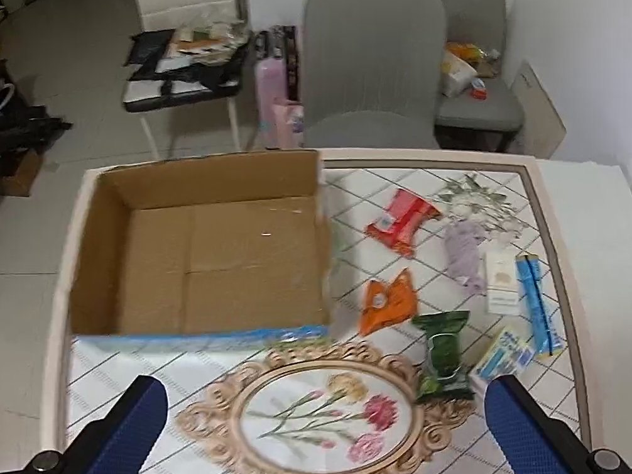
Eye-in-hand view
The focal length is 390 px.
The blue tube seen at (x=539, y=308) is the destination. Which way should the green packet seen at (x=443, y=356) be pushed: left or right?
=> right
Is the green packet seen at (x=443, y=356) down or up from the empty cardboard box seen at (x=203, y=252) as it appears in the image?
=> down
Thinking about the lilac soft toy seen at (x=467, y=255), would the white chair seen at (x=187, y=26) need to go farther away from the camera or closer to the camera to end up in the same spot?
=> closer
Judging by the image, which way, down or up, should the red packet seen at (x=401, y=220) go to reach the green packet seen at (x=443, y=356)?
=> down
Considering only the image's vertical axis, to reach the red packet seen at (x=401, y=220), which way does the blue tube seen at (x=539, y=308) need to move?
=> up
Direction check: does moving the orange packet seen at (x=388, y=302) to the blue-white pack seen at (x=504, y=356) mean going left or right in the image?
=> right
The empty cardboard box seen at (x=203, y=252) stays where it is. Does the blue tube seen at (x=539, y=308) need to be moved left or right to reach it?
=> left
